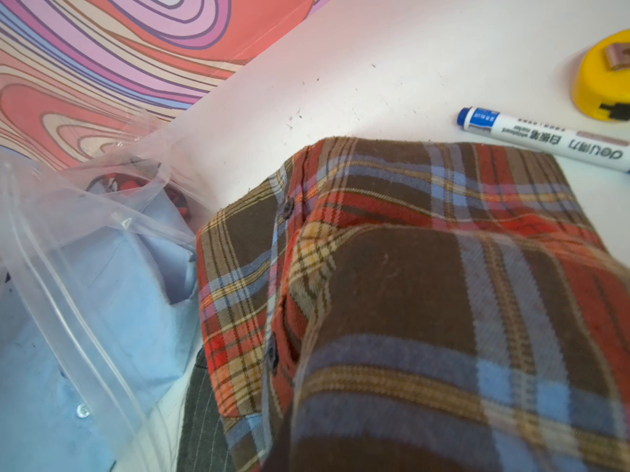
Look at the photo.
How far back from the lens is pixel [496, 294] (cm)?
approx. 6.4 cm

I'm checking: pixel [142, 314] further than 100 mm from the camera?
yes

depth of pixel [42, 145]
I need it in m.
approx. 0.511 m

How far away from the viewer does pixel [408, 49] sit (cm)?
approx. 28.3 cm

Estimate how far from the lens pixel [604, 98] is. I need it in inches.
approx. 6.3 in

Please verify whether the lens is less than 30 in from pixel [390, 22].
yes

